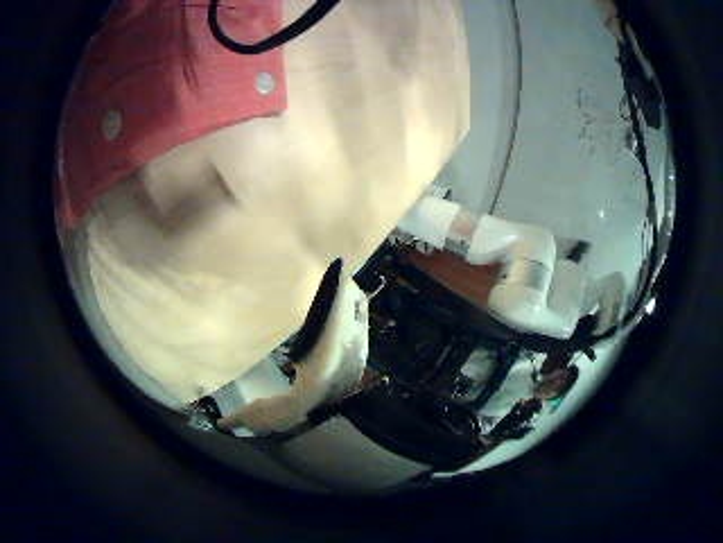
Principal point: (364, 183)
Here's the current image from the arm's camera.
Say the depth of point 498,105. 699 millimetres
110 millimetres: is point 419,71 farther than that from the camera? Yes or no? Yes
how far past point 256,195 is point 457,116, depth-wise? 260 millimetres
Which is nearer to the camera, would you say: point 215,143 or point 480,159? Point 215,143
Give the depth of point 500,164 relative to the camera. 896 millimetres
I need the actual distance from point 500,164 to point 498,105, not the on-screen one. 383 millimetres
